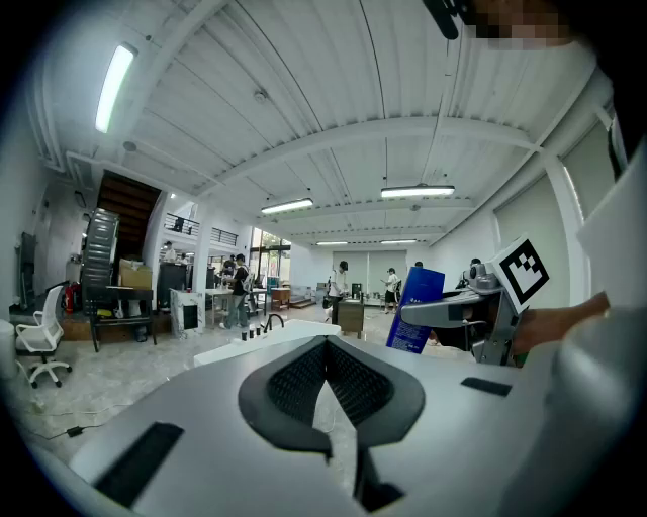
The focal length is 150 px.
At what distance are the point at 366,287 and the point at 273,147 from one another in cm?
485.8

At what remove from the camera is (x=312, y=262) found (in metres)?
5.582

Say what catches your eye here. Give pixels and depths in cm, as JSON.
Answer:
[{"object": "bottle", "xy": [423, 284], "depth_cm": 20.0}]

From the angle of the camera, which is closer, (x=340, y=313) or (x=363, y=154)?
(x=363, y=154)

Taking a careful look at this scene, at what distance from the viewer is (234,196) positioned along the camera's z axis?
9.851 ft

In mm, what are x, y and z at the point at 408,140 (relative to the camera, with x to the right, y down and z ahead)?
(1057, -1527, 1489)

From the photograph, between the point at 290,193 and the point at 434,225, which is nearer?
the point at 290,193

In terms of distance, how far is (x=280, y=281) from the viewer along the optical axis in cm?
544.3

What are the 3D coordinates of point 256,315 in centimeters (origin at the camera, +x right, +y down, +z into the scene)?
(-196.9, 155.4, 404.0)

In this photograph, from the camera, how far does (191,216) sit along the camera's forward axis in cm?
664.1

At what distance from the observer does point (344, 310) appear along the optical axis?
2892 mm

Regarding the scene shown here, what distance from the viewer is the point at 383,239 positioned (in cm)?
511.0

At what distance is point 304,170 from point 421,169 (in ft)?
6.121

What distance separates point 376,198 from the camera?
10.059 feet

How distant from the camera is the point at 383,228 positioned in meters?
4.847

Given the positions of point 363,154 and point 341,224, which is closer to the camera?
point 363,154

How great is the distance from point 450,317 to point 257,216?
4.778 m

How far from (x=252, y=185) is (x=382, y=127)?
2.458 m
